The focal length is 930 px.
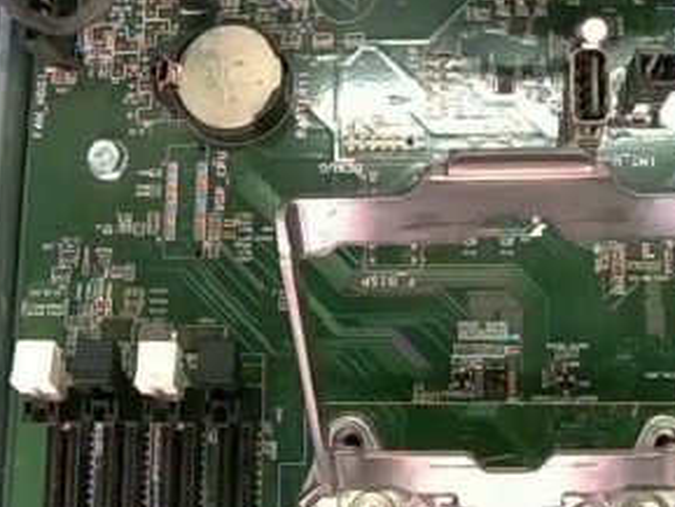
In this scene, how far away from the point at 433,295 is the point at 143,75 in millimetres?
69

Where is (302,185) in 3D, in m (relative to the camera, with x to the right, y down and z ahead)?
(-0.006, -0.012, 0.174)

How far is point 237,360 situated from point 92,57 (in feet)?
0.228

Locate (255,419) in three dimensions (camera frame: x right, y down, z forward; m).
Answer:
(-0.014, 0.030, 0.167)

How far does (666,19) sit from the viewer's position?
170 millimetres

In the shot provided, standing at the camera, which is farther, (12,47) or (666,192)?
(12,47)

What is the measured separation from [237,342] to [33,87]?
0.223 ft

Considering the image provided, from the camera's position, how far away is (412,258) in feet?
0.554

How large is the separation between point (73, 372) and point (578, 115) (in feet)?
0.310

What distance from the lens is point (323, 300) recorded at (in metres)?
0.169

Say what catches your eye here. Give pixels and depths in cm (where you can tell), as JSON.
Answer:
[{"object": "cover", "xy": [405, 218]}, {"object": "green circuit board", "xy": [405, 68], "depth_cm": 17.5}]

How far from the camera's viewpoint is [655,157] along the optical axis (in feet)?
0.542

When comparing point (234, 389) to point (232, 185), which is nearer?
point (234, 389)

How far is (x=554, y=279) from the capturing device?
164mm

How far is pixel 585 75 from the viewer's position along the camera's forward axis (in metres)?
0.158

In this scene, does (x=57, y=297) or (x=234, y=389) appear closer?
(x=234, y=389)

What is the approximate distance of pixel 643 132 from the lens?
6.55 inches

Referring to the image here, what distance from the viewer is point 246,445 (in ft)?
0.538
